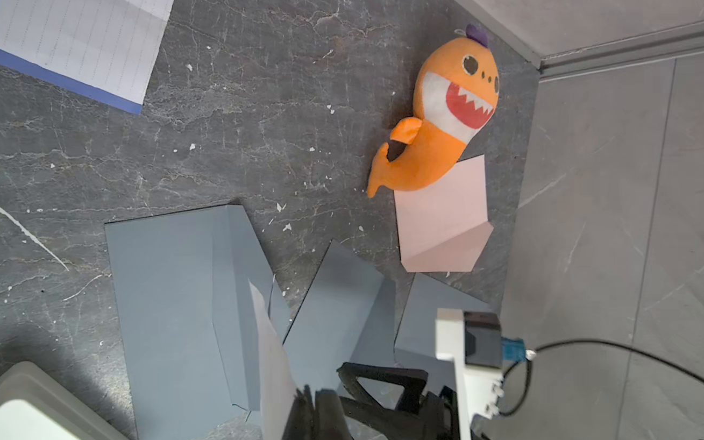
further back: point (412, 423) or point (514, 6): point (514, 6)
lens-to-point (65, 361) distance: 28.5 cm
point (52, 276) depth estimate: 27.3 cm
